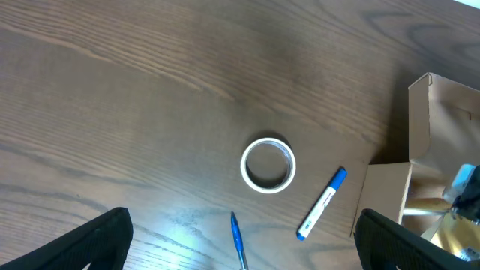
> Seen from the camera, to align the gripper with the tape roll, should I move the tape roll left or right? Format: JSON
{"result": "left"}
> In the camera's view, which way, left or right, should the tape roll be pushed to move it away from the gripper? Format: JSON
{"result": "right"}
